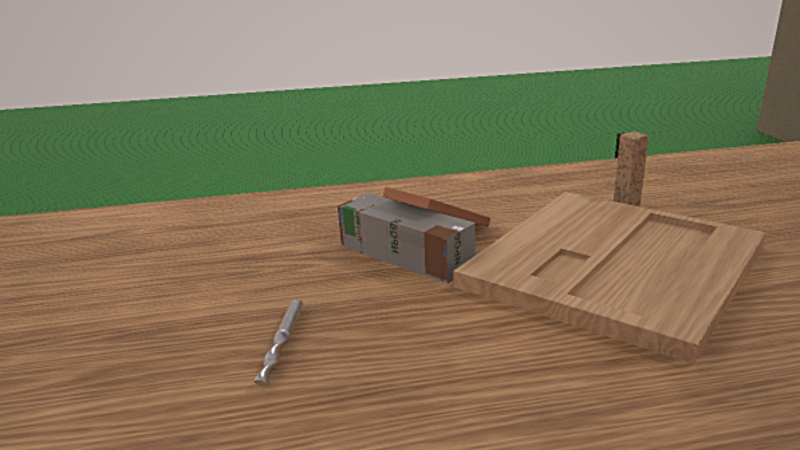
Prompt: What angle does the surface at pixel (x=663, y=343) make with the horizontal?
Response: About 90 degrees

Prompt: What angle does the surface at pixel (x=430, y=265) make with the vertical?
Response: About 0 degrees

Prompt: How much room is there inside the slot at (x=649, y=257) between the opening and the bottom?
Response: About 6 mm

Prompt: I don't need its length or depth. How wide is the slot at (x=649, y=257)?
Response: About 48 mm

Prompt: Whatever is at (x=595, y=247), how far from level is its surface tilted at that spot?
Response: About 0 degrees

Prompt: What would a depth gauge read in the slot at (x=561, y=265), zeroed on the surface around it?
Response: About 4 mm

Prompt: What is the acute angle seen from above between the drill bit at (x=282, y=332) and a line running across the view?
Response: About 85 degrees

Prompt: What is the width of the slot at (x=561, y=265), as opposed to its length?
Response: About 21 mm

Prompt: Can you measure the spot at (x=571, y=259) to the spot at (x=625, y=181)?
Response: About 121 mm

